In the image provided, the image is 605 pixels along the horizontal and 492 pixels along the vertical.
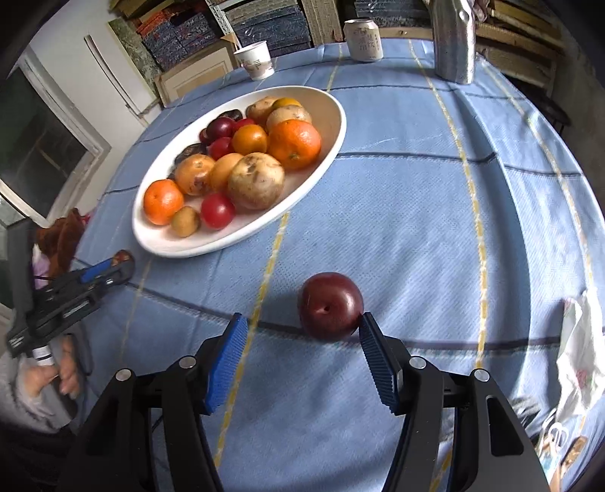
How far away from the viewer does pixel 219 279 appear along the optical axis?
18.5 cm

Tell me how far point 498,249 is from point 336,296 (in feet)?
0.42

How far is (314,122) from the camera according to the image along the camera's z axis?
0.21 m

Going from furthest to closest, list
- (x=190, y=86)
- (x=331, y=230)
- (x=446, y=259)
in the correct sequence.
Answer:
(x=190, y=86), (x=331, y=230), (x=446, y=259)

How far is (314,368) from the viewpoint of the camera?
0.14 m

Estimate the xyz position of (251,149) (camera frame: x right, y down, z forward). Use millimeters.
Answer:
(-51, -104, 203)

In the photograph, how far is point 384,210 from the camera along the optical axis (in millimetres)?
168

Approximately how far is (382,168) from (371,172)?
10mm

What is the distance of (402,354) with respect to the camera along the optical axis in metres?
0.08

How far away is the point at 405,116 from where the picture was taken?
21.1cm

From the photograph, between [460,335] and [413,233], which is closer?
[460,335]

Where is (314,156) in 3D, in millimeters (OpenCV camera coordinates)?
(8, -82, 175)

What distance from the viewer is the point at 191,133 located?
27.4cm

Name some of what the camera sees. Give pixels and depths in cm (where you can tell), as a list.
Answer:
- metal bottle (454, 42)
- dark red plum (330, 310): 11.6 cm
- white plastic bag (579, 360)
- can (364, 40)
- paper cup (255, 61): 34.2 cm

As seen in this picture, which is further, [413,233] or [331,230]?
[331,230]

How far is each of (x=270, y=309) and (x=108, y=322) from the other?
9.31 inches

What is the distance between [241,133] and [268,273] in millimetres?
141

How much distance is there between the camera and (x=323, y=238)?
0.17 m
